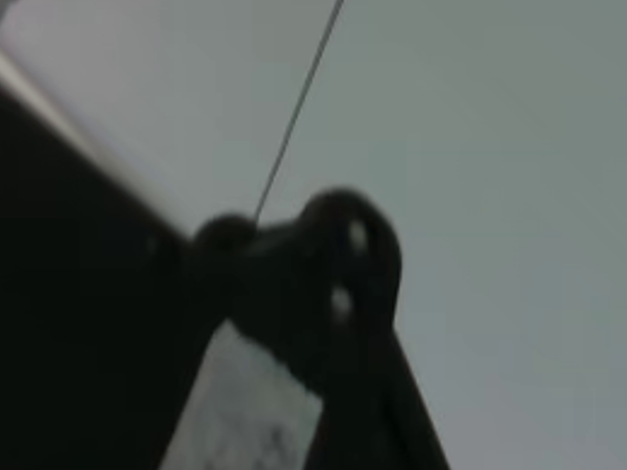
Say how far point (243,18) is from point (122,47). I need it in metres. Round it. Just about 0.09 m.
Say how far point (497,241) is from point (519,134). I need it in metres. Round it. Just about 0.04 m.
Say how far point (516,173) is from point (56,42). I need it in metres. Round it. Just about 0.30 m.
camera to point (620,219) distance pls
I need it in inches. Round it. The camera is 18 in from point (620,219).
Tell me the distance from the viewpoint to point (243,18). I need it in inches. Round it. 24 in, roughly.
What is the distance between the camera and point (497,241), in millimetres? 511 mm, roughly.
